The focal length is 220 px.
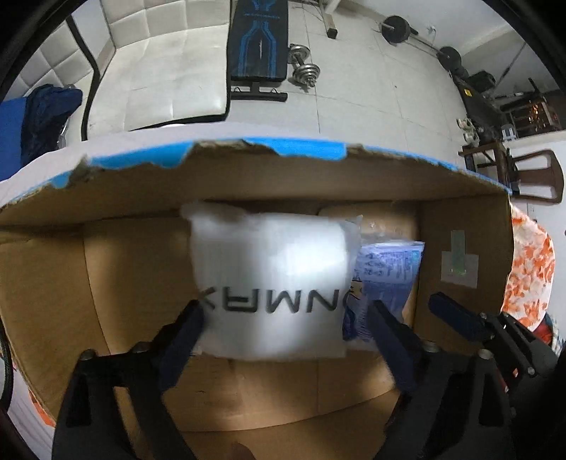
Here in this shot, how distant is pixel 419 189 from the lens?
118 millimetres

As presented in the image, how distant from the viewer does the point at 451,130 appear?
1.166 metres

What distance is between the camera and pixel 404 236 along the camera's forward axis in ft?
0.615

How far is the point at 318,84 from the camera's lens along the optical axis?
89.9 centimetres

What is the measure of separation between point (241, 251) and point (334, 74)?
4.142 ft

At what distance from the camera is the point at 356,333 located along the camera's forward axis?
0.152 m

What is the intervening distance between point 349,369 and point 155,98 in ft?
2.151

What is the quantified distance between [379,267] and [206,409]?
0.680ft

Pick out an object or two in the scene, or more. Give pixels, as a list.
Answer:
- cardboard box [248, 184]

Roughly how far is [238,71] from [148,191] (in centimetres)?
98.2

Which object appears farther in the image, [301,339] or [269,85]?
[269,85]

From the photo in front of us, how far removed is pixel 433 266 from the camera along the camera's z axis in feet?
0.574

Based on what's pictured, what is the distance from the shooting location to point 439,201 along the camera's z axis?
0.162 meters

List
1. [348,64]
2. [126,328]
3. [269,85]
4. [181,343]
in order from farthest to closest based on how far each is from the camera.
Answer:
[348,64] > [269,85] > [126,328] > [181,343]

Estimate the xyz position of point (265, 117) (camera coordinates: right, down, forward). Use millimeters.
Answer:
(-80, -546, 851)

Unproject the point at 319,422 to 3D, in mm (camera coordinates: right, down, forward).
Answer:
(40, 203, 178)

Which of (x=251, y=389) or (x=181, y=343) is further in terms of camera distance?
(x=251, y=389)

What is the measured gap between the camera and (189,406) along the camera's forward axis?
153 millimetres
